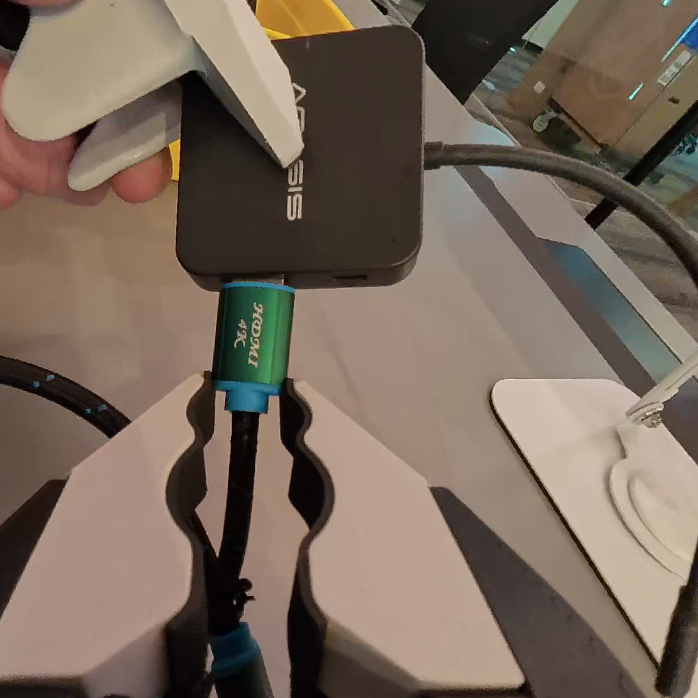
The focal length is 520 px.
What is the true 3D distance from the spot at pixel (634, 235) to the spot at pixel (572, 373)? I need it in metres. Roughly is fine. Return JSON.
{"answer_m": 3.49}
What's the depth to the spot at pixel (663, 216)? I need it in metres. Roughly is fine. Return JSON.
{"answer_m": 0.15}
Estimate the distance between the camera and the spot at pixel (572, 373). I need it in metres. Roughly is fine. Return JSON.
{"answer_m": 0.44}
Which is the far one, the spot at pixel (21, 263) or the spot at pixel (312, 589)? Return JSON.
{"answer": "spot at pixel (21, 263)"}
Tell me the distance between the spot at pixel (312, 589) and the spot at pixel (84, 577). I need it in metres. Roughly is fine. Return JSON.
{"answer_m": 0.03}
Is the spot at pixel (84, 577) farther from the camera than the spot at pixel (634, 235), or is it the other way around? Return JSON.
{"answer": "spot at pixel (634, 235)"}
